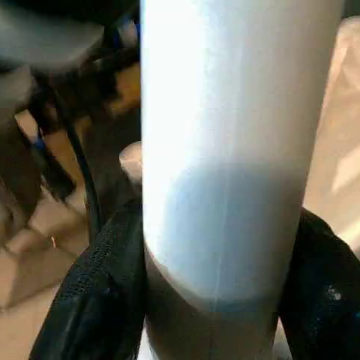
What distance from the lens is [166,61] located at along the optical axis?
0.183 ft

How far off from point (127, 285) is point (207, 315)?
0.02m

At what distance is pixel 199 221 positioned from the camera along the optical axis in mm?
63

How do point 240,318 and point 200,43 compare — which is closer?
point 200,43

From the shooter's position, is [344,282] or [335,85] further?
[335,85]

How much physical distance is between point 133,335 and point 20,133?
46.98 inches

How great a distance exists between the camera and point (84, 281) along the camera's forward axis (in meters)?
0.06

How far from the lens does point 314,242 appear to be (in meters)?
0.07

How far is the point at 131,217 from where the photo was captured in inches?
3.19

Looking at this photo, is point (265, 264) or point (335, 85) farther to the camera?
point (335, 85)

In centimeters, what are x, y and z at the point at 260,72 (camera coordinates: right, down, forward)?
(1.4, -1.9, 5.1)

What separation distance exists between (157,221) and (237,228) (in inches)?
0.72

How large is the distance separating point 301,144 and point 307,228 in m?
0.03

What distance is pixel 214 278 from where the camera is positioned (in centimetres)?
6.7

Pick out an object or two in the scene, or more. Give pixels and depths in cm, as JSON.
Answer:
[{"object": "leg", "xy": [234, 157], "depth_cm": 5.7}]

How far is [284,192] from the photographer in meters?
0.06

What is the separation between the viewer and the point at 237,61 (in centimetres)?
5.1

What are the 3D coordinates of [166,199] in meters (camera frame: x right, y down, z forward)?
(-0.003, 0.004, 0.065)
